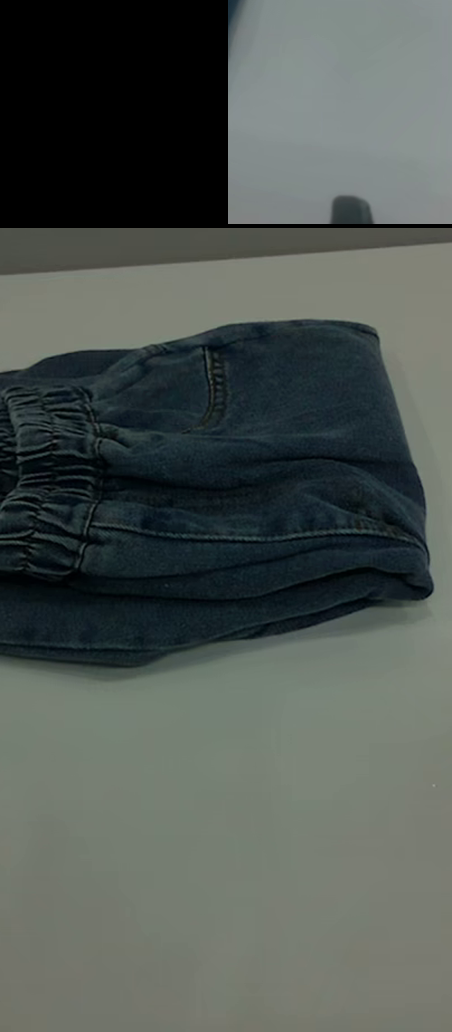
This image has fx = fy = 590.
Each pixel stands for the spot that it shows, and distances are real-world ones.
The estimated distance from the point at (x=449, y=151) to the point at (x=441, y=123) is 0.027 metres.
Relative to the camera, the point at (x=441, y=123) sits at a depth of 0.511 metres.
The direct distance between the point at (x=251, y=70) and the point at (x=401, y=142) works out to 0.144 metres.
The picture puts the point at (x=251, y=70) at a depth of 0.518 metres.
